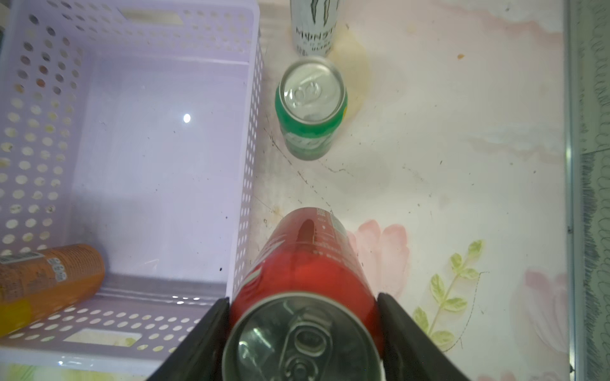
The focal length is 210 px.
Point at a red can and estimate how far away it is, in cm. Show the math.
Pixel: (306, 319)
Opposite edges: (236, 294), (372, 294)
Span in the image = 372 - 236 = 136 px
Actual span ≈ 5.5 cm
Distance = focal length · actual span / span in the image = 210 · 5.5 / 136 = 8.5 cm
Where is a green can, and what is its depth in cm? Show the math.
Pixel: (310, 94)
Opposite edges: (276, 93), (341, 121)
Span in the image = √((341 - 276)² + (121 - 93)²) = 71 px
Actual span ≈ 5.8 cm
Distance = focal length · actual span / span in the image = 210 · 5.8 / 71 = 17.2 cm
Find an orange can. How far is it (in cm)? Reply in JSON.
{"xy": [60, 275], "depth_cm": 21.6}
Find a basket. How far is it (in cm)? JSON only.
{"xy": [130, 99], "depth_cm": 29.3}
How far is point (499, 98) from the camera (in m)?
0.297
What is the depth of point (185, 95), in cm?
29.3
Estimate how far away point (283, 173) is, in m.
0.284
